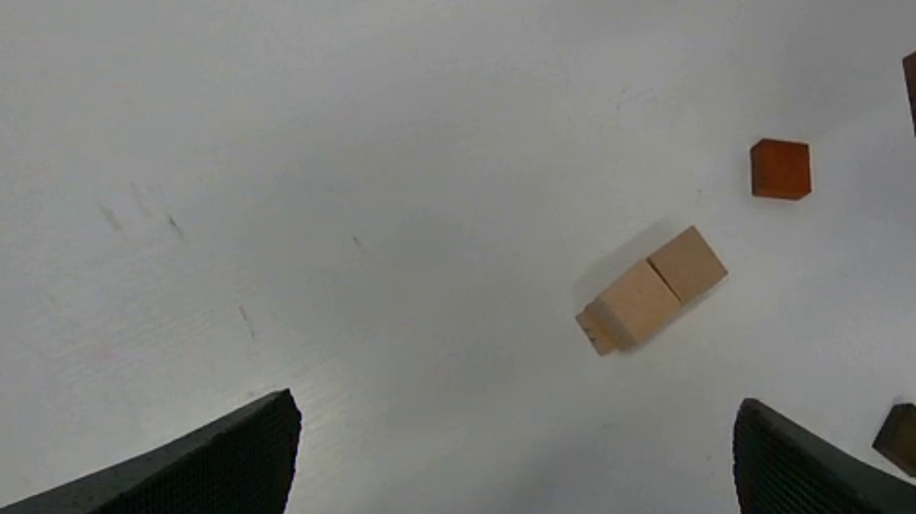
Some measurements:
Suppose I flip the picture like a mirror. Where does the dark brown cube located at <911, 439> land relative to the tan block located at <687, 261>: left or right?
1: left
2: right
1
Interpolating halfway from the dark brown cube located at <911, 439> toward the tan block located at <687, 261>, is the new point to the right or left of where you started?
1: right
2: left
2
Moving your eyes upward from the bottom of the picture, which do you hit first: the tan block located at <687, 261> or the dark brown cube located at <911, 439>?
1: the dark brown cube
2: the tan block
1
Using the usual image convention with the origin at the top-left corner, which has a smaller row index: the tan block located at <687, 261> or the dark brown cube located at <911, 439>?
1: the tan block
2: the dark brown cube
1
